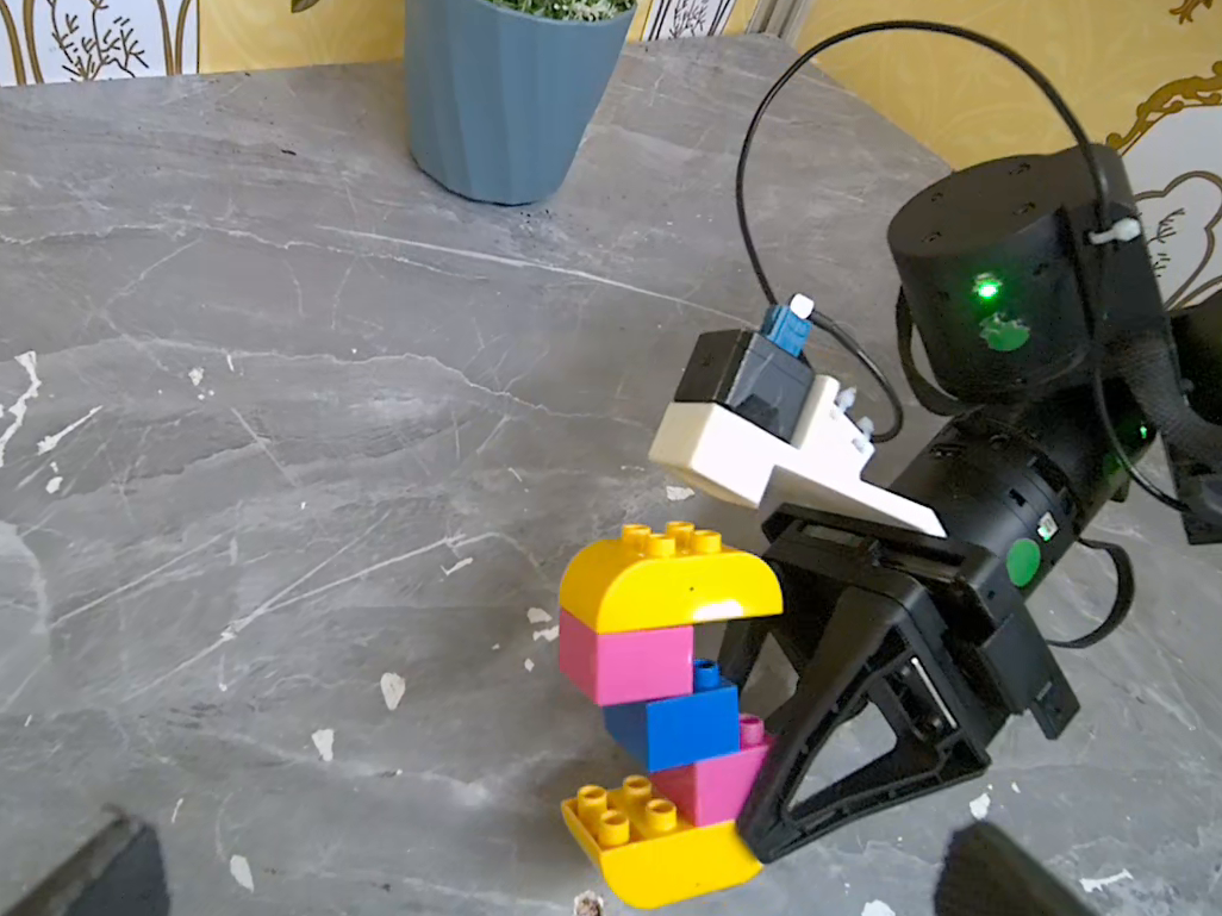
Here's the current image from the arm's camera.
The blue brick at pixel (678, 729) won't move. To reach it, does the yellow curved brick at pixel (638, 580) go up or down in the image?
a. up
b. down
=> b
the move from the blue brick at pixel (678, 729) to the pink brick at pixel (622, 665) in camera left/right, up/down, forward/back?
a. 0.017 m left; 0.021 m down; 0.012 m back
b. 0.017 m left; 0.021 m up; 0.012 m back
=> b
